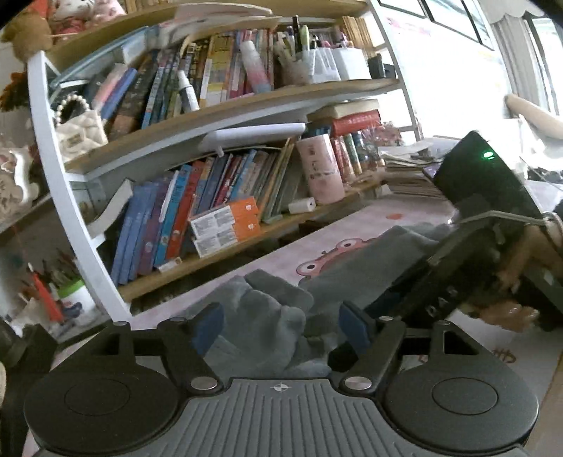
Input: How long would a straight line from the surface at <210, 116> to the surface at <302, 449> be, in centimetres?
Output: approx 58.0 cm
Input: The surface at <277, 144> to the surface at <166, 330>, how far, in centimetres?
Output: About 59.9 cm.
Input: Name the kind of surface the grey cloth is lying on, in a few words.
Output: A pale tabletop
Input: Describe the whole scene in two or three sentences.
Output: Grey cloth lies on a pale table in front of wooden shelves packed with books, cups of pens and other small items. Black gripper parts fill the bottom of the view, and on the right a hand is next to another black device. Bright windows are visible at the upper right.
Input: Could you work out the distance between the surface at <178, 290> and the surface at <269, 195>, in centimetres?
Output: Somewhere around 30.9 cm.
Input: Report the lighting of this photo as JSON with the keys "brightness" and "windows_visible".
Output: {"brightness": "bright", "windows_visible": true}
Input: distance the surface at <440, 233> and the point @ <393, 218>
Report lengths in centimetres.
Output: ~22.0 cm
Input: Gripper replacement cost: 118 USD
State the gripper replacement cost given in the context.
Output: 118 USD
